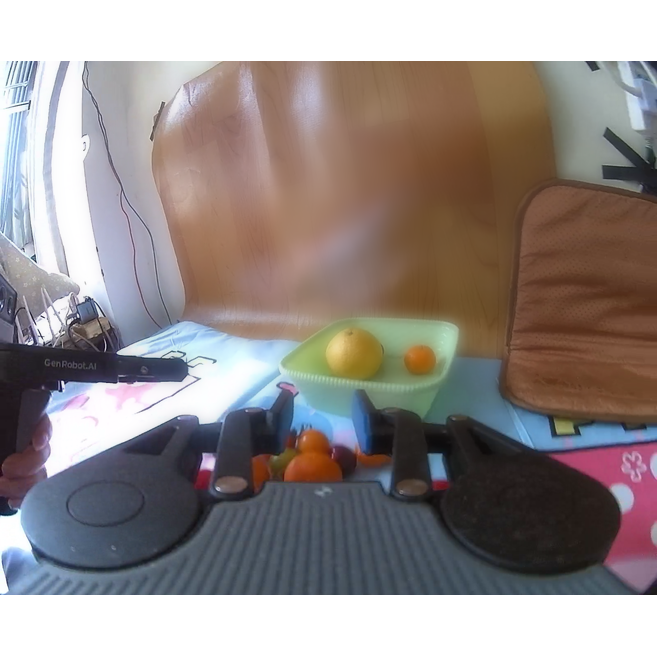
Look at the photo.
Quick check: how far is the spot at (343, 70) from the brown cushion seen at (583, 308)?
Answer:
45.7 centimetres
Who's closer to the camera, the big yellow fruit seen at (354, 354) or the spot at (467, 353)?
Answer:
The big yellow fruit seen at (354, 354)
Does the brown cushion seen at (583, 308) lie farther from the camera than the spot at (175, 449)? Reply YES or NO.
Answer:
YES
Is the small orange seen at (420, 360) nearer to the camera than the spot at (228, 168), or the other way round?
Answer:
The small orange seen at (420, 360)
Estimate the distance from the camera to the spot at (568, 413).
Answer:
21.2 centimetres
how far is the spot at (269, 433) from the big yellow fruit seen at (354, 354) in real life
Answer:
24.2 centimetres
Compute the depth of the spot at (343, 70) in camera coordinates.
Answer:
32.2 centimetres
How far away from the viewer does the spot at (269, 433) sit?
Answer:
9.7 centimetres
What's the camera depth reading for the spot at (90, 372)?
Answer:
20.3 centimetres
